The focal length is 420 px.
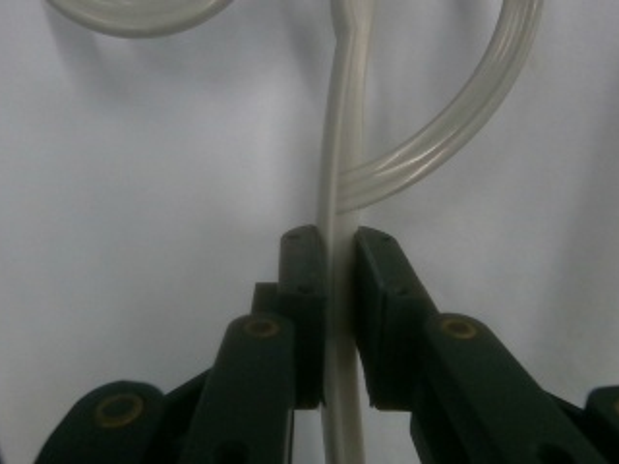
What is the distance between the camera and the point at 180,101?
0.436 ft

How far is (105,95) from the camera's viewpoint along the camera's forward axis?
0.434 ft

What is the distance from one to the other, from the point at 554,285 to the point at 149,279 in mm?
128

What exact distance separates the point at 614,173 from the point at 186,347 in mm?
147

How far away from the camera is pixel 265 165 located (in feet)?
0.438

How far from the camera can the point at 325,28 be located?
0.134 metres

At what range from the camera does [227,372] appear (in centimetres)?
5.5

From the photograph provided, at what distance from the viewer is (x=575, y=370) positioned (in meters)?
0.135

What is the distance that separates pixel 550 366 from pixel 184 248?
0.399ft

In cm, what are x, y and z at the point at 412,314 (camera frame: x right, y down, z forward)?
(1.7, 1.3, 6.9)

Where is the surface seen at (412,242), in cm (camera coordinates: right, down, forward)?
(3.3, 0.3, 13.4)

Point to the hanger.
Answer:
(347, 174)

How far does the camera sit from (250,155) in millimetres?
133

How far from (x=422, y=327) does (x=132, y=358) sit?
0.101 m

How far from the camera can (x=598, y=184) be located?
0.136 m

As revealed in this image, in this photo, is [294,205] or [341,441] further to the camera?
[294,205]

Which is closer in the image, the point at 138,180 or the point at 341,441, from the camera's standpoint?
the point at 341,441

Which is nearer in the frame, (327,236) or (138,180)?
(327,236)
